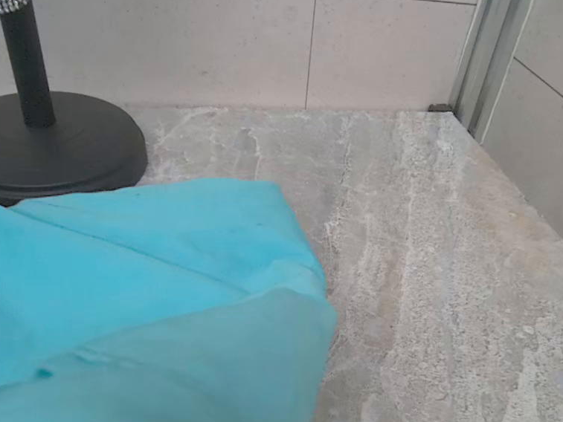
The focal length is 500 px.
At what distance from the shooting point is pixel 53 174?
0.302 m

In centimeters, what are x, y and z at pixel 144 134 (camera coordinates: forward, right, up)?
(38.1, -9.3, 4.5)

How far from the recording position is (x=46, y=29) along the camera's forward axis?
1.302 feet

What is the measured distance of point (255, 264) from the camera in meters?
0.242

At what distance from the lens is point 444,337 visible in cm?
24.5

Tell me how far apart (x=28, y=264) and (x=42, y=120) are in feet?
0.417

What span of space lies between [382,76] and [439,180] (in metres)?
0.132

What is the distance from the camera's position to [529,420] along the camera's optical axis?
0.207 metres

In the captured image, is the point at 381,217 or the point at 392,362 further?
the point at 381,217

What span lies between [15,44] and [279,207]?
0.164 meters

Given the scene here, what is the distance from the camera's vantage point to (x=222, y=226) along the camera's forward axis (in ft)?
0.819

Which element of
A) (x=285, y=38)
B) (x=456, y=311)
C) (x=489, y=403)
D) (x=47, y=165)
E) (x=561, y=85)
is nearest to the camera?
(x=489, y=403)

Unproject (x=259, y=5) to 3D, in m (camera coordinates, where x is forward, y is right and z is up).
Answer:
(0.419, -0.013, 0.141)

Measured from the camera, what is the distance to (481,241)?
1.039 ft

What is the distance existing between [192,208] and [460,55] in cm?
32.5

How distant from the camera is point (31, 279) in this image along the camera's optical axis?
0.748ft

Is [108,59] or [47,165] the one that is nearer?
[47,165]

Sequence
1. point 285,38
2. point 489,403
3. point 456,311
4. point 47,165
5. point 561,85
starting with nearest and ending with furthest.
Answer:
point 489,403
point 456,311
point 47,165
point 561,85
point 285,38

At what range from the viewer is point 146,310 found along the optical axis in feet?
0.721

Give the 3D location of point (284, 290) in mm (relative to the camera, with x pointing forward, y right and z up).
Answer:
(214, 2, -33)

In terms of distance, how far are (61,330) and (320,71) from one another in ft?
1.021

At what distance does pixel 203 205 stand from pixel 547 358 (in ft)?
0.630

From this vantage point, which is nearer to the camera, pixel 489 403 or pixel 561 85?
pixel 489 403
